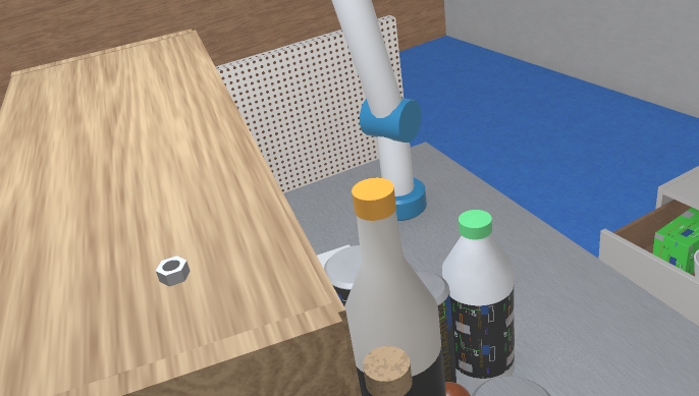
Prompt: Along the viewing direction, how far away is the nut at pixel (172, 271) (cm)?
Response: 30cm

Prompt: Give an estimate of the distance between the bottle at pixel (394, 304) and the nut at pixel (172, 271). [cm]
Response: 23cm

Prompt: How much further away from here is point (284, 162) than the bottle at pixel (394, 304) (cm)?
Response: 66cm

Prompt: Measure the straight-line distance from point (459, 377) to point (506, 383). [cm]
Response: 17cm

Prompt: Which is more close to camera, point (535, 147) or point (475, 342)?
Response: Point (475, 342)

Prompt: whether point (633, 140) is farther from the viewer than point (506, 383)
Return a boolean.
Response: True

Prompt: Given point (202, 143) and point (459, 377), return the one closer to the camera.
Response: Point (202, 143)

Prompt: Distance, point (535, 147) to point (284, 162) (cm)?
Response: 188cm

